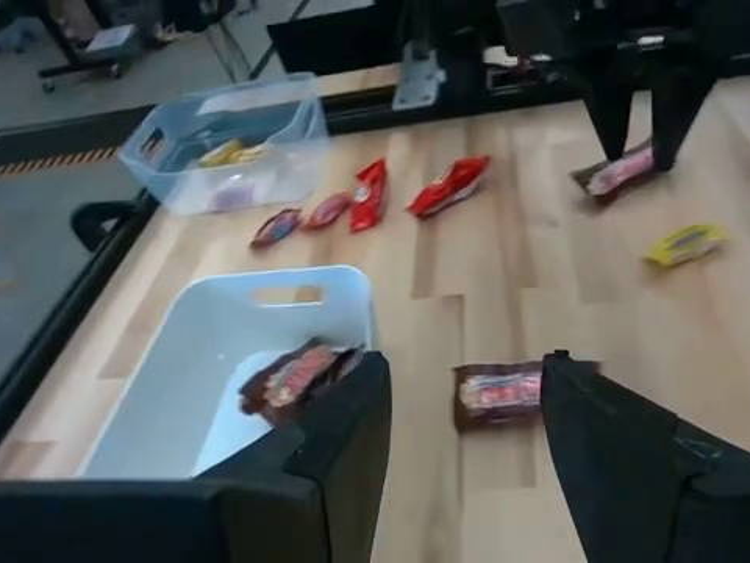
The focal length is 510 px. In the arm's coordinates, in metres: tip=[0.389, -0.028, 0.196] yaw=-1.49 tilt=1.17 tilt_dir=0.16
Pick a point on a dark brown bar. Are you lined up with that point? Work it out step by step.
Dark brown bar: at (499, 390)
Going straight down, the gripper lands: below the picture
Error right in the picture ≈ 0.006 m
Error up in the picture ≈ 0.114 m
Picture right, in the arm's axes = (cos(yaw), sin(yaw)) = (cos(-1.49), sin(-1.49)) = (0.081, -0.997)
Picture up, in the arm's axes = (-sin(yaw), cos(yaw)) = (0.997, 0.081)
Move = error right · picture right + error up · picture up = 0.006 · (0.081, -0.997) + 0.114 · (0.997, 0.081) = (0.114, 0.003) m
New position = tip + move = (0.389, -0.028) + (0.114, 0.003) = (0.503, -0.025) m
Length of the move = √(0.114² + 0.003²) = 0.114 m
Lined up (within 0.02 m)? 0.114 ≥ 0.02, so no
